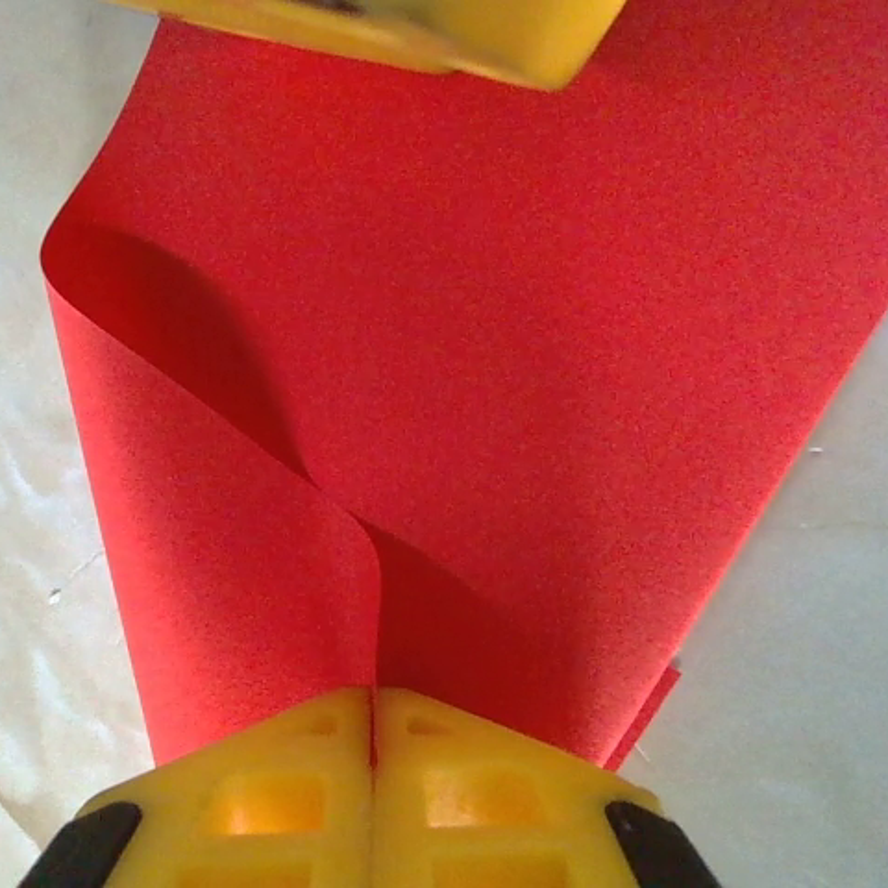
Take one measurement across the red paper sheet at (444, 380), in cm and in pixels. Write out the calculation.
True span ≈ 10.2 cm
Edge pixels: (69, 380), (838, 380)
Span in pixels = 838 - 69 = 769 px
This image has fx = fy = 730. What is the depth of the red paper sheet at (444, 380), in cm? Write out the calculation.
Distance = focal length · true span / span in pixels = 730 · 10.2 / 769 = 9.7 cm
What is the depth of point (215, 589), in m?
0.103
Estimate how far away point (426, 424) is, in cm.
9.0
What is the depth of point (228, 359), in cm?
10.1
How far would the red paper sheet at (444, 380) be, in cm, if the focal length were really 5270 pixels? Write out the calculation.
Distance = focal length · true span / span in pixels = 5270 · 10.2 / 769 = 69.9 cm
